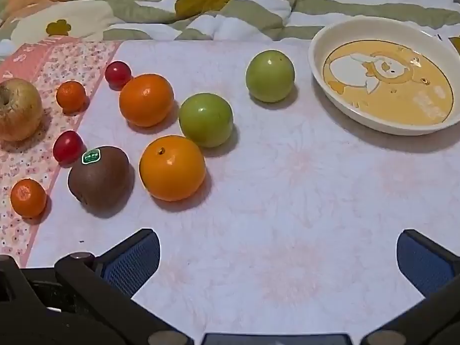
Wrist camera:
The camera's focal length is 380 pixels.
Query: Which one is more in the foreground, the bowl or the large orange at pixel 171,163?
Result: The large orange
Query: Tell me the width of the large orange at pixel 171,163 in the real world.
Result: 2.2 inches
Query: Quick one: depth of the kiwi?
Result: 11.6 inches
